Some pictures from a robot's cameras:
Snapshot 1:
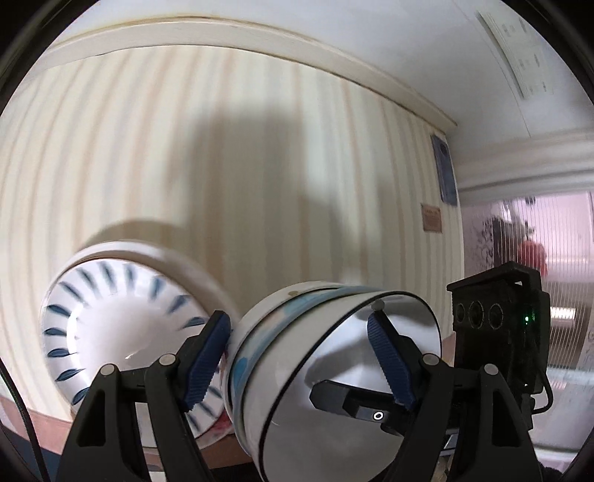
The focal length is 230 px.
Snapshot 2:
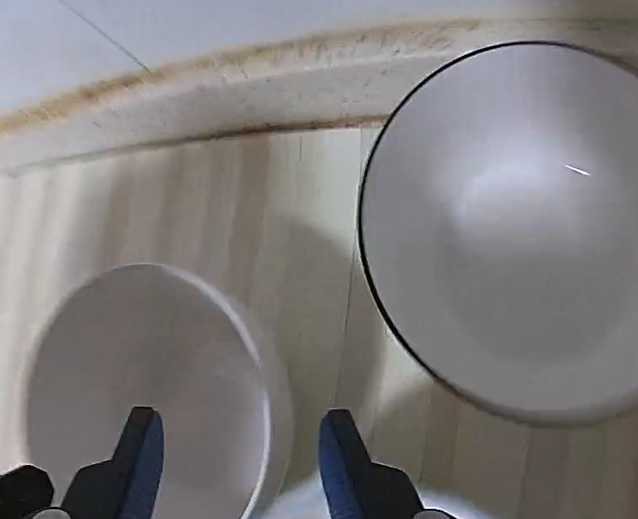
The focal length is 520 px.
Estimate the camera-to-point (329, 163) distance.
24.2 cm.
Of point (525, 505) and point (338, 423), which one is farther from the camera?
Point (525, 505).
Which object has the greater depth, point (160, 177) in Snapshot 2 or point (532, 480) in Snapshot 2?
Point (160, 177) in Snapshot 2.
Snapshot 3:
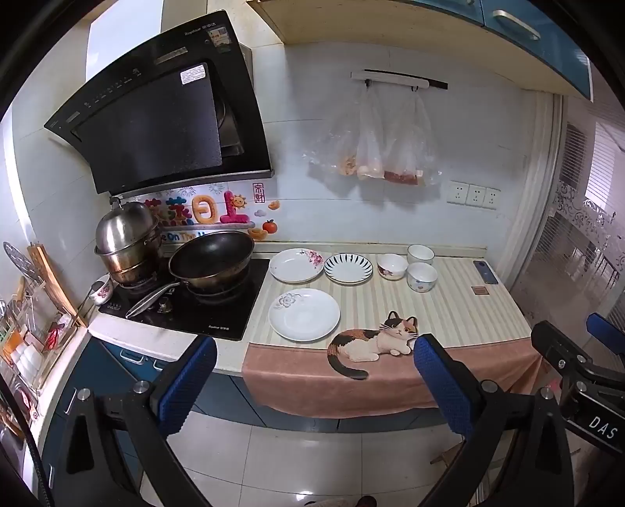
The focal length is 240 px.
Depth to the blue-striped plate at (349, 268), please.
95.6 cm.
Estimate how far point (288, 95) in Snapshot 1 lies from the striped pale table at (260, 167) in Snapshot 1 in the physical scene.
11.1 cm.
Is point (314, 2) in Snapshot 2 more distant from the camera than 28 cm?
No.
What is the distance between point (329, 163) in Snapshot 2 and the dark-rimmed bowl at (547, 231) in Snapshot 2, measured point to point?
10.3 cm.
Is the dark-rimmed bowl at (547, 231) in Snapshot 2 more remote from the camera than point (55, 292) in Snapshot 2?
No.
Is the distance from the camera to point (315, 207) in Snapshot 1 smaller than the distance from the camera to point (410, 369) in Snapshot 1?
No.
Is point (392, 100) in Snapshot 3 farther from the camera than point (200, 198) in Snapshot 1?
Yes.
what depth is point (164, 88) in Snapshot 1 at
16.9 cm.
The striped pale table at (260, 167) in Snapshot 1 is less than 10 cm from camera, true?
No.
